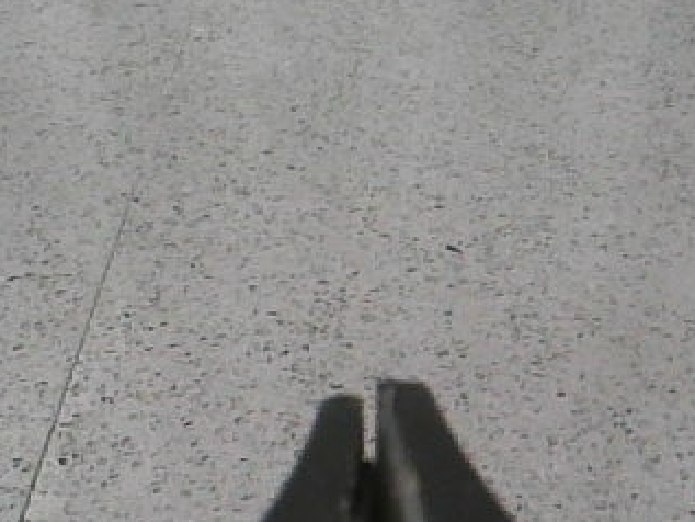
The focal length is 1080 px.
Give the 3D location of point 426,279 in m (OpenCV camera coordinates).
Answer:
(0.028, 0.006, 0.381)

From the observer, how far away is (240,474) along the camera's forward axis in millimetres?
320

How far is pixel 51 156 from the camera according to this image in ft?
1.43

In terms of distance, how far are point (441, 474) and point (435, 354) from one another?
262 millimetres

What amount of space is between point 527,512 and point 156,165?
0.21 metres

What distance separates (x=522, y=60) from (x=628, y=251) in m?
0.14

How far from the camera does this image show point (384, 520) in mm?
91

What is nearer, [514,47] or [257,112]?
[257,112]

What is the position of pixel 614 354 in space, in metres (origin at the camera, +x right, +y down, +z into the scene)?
(0.087, 0.030, 0.355)

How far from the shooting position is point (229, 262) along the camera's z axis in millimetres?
388

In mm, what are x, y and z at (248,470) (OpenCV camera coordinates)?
(-29, 61, 321)

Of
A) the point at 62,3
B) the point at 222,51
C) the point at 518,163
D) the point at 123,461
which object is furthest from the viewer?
the point at 62,3

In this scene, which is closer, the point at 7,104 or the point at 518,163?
the point at 518,163

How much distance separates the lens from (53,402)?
13.41 inches

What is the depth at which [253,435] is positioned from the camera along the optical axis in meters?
0.33

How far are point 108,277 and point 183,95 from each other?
4.71 inches

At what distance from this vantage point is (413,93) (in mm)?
473

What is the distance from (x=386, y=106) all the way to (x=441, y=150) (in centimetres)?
4.0

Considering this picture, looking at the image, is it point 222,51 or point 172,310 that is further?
point 222,51

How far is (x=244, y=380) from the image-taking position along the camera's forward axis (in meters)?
0.35

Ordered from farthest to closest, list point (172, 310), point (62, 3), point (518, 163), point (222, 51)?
point (62, 3)
point (222, 51)
point (518, 163)
point (172, 310)

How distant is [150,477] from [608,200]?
0.667 ft

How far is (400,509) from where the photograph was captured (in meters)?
0.09
